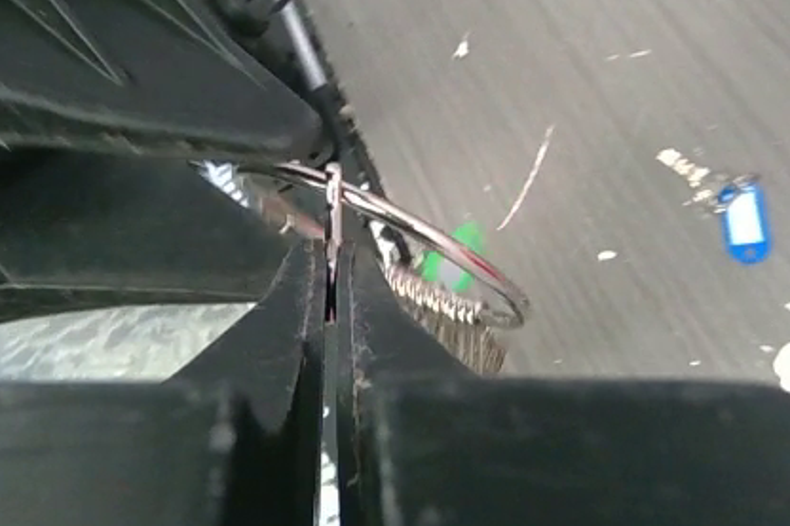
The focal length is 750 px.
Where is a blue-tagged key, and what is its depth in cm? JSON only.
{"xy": [743, 221], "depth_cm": 43.1}
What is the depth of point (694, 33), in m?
0.48
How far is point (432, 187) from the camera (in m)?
0.54
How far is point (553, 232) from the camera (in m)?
0.48
